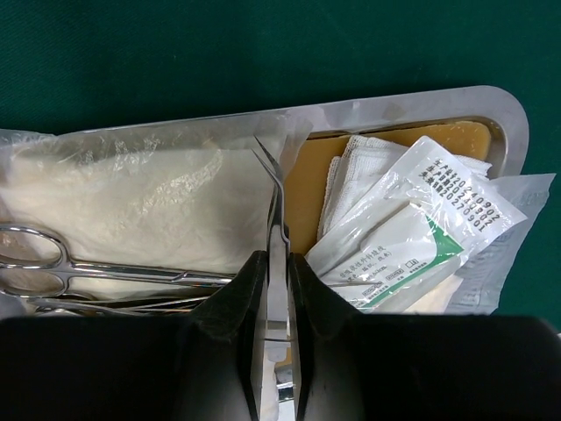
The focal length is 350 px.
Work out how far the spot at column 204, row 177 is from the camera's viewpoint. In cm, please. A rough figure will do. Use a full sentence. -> Measured from the camera, the spot at column 204, row 177 is 12 cm away.
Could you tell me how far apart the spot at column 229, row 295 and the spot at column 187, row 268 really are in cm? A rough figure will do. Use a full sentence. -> The actual distance between the spot at column 229, row 295 and the spot at column 187, row 268 is close to 7 cm.
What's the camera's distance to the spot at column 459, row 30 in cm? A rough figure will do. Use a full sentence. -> The distance from the camera to the spot at column 459, row 30 is 14 cm.
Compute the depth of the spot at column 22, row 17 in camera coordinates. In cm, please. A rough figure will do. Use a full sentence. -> The picture puts the spot at column 22, row 17 at a depth of 10 cm.
